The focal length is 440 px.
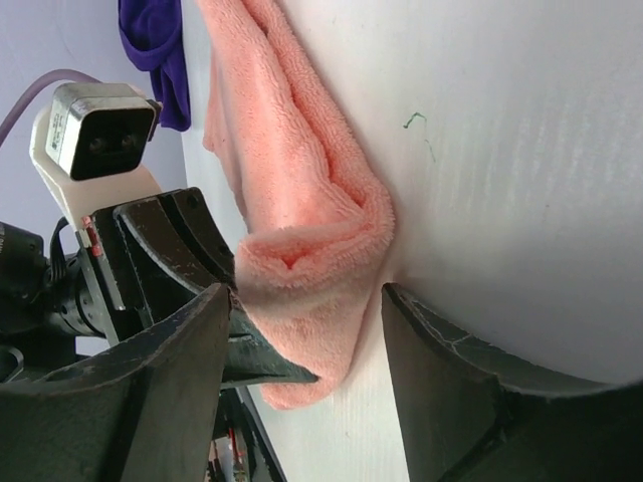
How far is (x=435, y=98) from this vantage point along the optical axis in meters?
0.12

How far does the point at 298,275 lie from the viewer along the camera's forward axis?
138mm

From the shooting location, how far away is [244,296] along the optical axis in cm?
14.7

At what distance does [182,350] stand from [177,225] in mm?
147

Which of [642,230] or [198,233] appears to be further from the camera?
[198,233]

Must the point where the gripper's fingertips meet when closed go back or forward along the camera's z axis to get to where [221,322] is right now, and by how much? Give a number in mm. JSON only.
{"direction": "back", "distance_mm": 20}

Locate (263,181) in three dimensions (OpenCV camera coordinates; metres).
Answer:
(-0.027, -0.028, 0.200)

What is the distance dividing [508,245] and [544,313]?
0.054 feet

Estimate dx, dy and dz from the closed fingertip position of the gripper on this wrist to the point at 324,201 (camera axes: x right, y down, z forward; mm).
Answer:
(7, -32, 8)

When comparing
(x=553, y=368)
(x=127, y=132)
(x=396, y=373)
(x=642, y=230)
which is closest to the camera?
(x=642, y=230)

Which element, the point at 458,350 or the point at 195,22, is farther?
the point at 195,22

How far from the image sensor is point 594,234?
8.1 centimetres

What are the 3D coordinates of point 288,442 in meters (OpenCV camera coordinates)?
(-0.025, 0.155, 0.331)

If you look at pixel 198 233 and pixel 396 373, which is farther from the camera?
pixel 198 233

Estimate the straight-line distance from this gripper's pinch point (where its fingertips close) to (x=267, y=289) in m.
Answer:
0.01

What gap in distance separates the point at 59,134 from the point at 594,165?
216 millimetres

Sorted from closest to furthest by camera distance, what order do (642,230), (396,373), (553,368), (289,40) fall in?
(642,230) < (553,368) < (396,373) < (289,40)

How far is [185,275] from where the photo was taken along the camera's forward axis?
0.20 metres

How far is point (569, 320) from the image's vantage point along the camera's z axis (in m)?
0.09

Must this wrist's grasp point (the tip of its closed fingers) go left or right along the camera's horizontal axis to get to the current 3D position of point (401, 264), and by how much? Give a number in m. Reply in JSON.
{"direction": "right", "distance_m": 0.032}

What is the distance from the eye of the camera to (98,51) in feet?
2.09

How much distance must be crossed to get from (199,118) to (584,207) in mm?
457

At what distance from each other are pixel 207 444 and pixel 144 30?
54.2 cm

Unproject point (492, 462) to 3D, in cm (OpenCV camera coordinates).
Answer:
(2.5, 3.2, 6.3)

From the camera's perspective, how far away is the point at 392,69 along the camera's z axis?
0.13 metres

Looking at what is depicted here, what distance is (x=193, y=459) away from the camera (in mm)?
101

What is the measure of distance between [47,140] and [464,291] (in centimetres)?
20.5
